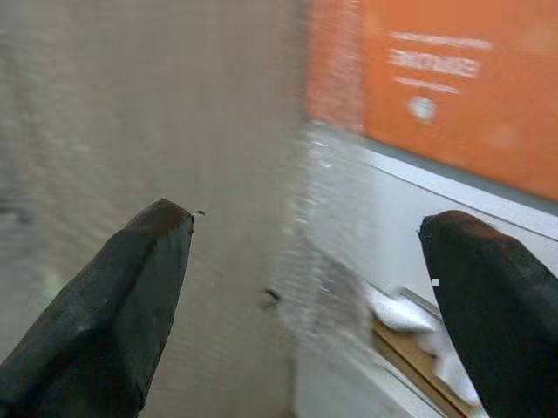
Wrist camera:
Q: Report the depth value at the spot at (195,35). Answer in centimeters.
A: 27.2 centimeters
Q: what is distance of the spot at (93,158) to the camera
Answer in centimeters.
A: 25.7 centimeters
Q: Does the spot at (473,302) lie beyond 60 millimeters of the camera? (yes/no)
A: yes
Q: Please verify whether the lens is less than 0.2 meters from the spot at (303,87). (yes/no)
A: no
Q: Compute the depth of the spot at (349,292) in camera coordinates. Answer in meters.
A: 0.413 meters
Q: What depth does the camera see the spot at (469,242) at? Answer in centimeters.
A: 7.8 centimeters
